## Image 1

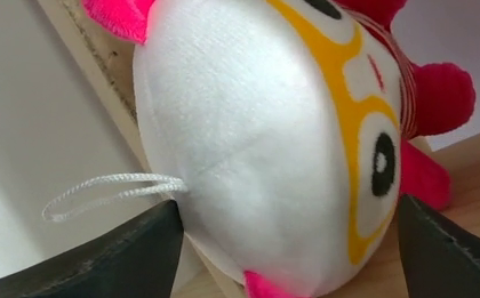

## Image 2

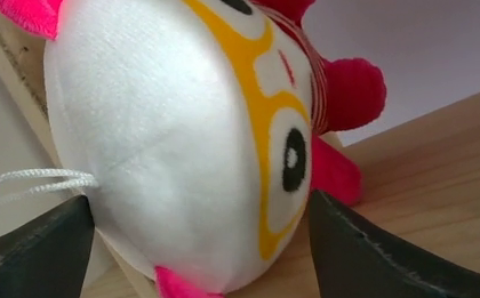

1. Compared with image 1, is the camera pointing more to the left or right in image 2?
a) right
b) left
a) right
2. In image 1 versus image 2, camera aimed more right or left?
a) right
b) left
b) left
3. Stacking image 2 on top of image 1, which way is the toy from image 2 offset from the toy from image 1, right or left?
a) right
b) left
b) left
